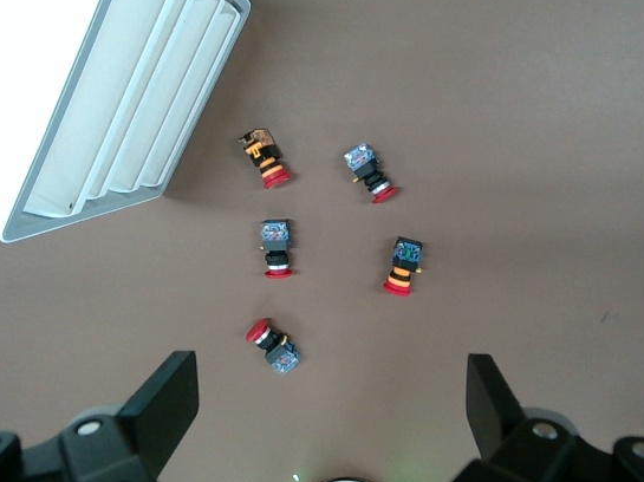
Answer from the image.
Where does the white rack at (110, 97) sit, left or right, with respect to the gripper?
That's left.
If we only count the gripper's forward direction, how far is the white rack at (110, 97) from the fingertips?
About 0.236 metres.
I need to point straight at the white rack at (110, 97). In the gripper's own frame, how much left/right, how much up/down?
You'd move 0.203 metres left and 0.136 metres up.
